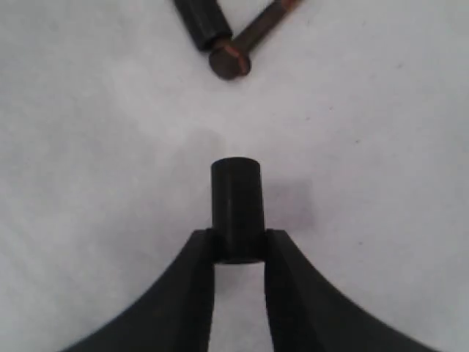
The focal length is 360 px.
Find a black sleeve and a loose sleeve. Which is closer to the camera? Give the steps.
Black sleeve: pixel (237, 204), depth ≈ 12.1 cm
Loose sleeve: pixel (201, 21), depth ≈ 16.0 cm
Comparison: 12.1 < 16.0
Closer: black sleeve
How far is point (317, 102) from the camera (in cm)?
18.5
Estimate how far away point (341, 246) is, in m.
0.175
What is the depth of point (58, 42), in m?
0.155
